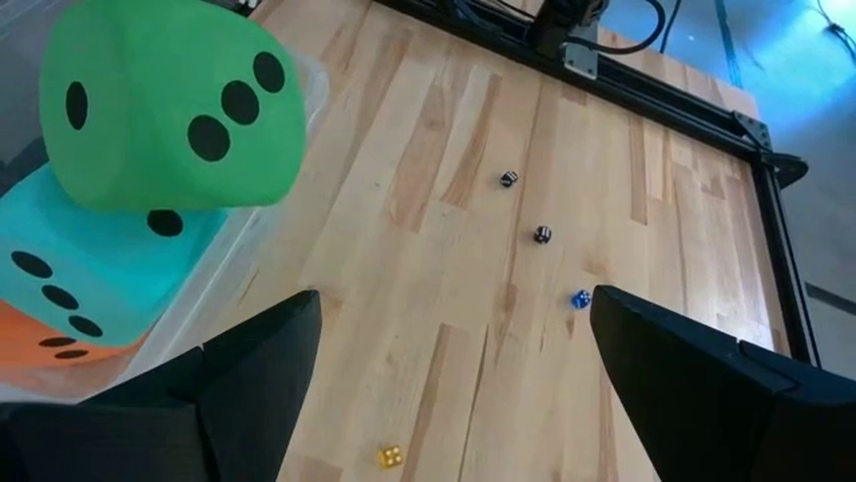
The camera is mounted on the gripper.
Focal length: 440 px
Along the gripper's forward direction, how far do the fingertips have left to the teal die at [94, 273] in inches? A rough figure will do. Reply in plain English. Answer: About 3 in.
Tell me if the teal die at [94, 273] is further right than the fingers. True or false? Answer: False.
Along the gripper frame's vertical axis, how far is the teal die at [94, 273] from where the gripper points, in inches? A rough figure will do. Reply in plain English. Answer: It's 1 in down.
